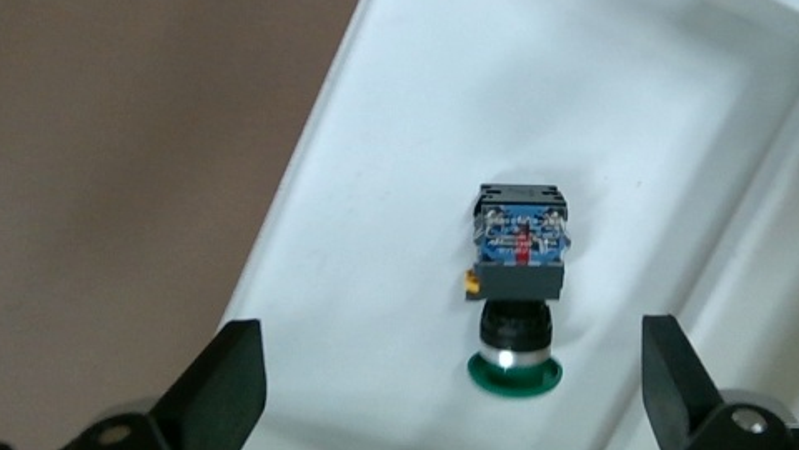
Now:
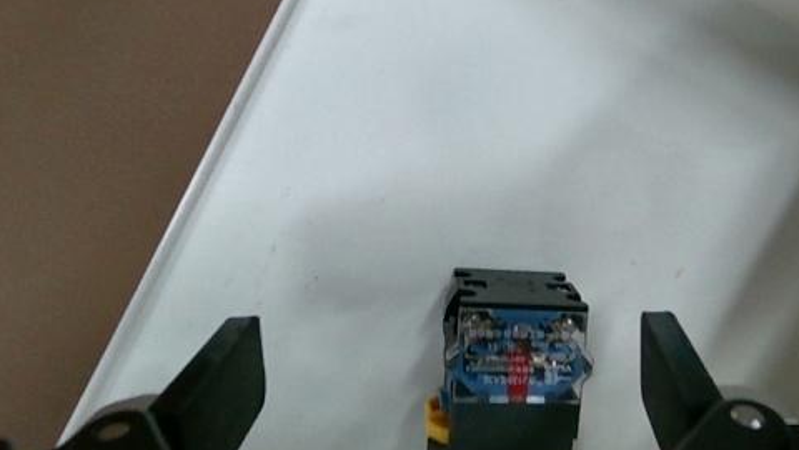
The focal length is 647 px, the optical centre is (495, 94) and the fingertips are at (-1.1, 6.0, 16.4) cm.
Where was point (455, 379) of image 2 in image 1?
[481, 251]
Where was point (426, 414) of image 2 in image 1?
[465, 277]
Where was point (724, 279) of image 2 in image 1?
[672, 187]
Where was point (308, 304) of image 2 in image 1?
[384, 209]
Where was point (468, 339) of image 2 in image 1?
[488, 225]
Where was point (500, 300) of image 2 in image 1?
[508, 200]
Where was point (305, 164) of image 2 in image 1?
[376, 118]
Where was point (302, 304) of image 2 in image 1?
[380, 209]
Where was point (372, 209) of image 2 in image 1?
[423, 144]
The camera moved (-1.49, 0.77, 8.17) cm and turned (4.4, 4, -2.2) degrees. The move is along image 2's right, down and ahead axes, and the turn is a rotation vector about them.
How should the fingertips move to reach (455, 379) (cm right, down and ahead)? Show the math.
In image 1: (481, 251)
Lens distortion: small
Corrected for the turn = (481, 251) rotated by (-4.4, -4, 2.2) degrees = (428, 304)
Parallax in y = 304 - 379 = -75 px
Pixels from centre = 304 - 94 = 210 px
Depth = (focal length * move down - pixels from centre * move ahead) / parallax = (647 * 0.77 - 210 * 8.17) / (-75) = (498.19 - 1715.7) / (-75) = -1217.51 / (-75) = 16.2 cm
Right of the camera = (x - centre x) * depth / focal length = (455 - 495) * 16.2 / 647 = -1.0 cm
Down from the camera = (y - centre y) * depth / focal length = (379 - 94) * 16.2 / 647 = 7.1 cm
From the fingertips = (right, down, depth) - fingertips = (-1.0, 7.1, 16.2) - (-1.1, 6.0, 16.4) = (0.1, 1.1, -0.2) cm
Between the fingers? maybe
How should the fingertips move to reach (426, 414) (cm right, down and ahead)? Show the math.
In image 1: (465, 277)
Lens distortion: small
Corrected for the turn = (465, 277) rotated by (-4.4, -4, 2.2) degrees = (410, 331)
Parallax in y = 331 - 414 = -83 px
Pixels from centre = 331 - 94 = 237 px
Depth = (focal length * move down - pixels from centre * move ahead) / parallax = (647 * 0.77 - 237 * 8.17) / (-83) = (498.19 - 1936.29) / (-83) = -1438.1 / (-83) = 17.3 cm
Right of the camera = (x - centre x) * depth / focal length = (426 - 495) * 17.3 / 647 = -1.8 cm
Down from the camera = (y - centre y) * depth / focal length = (414 - 94) * 17.3 / 647 = 8.6 cm
From the fingertips = (right, down, depth) - fingertips = (-1.8, 8.6, 17.3) - (-1.1, 6.0, 16.4) = (-0.7, 2.6, 0.9) cm
Between the fingers? no
